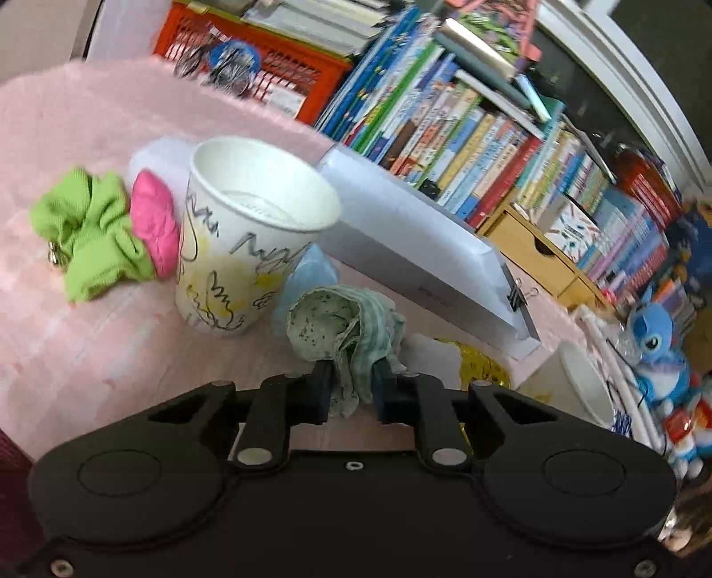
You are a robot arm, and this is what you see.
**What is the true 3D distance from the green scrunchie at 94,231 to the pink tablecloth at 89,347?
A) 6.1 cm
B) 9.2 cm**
A)

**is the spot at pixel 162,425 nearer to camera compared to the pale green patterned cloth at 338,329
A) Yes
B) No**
A)

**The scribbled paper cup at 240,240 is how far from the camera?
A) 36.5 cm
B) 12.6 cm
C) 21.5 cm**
B)

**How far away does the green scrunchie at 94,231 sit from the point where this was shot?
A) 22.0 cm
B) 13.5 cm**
B)

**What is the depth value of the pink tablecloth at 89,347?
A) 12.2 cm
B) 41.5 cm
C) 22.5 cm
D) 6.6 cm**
A)

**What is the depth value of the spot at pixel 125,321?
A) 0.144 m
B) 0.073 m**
A)

